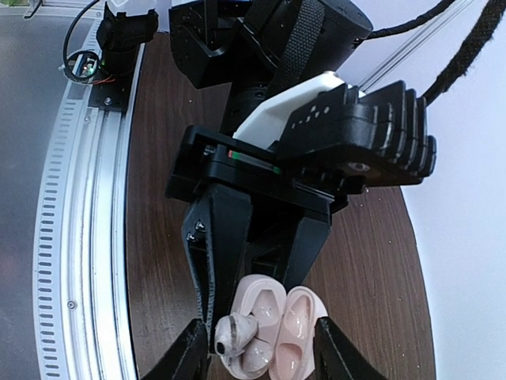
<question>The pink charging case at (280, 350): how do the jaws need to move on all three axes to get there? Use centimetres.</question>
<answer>right by 0.8cm, then down by 1.8cm, then forward by 0.2cm</answer>
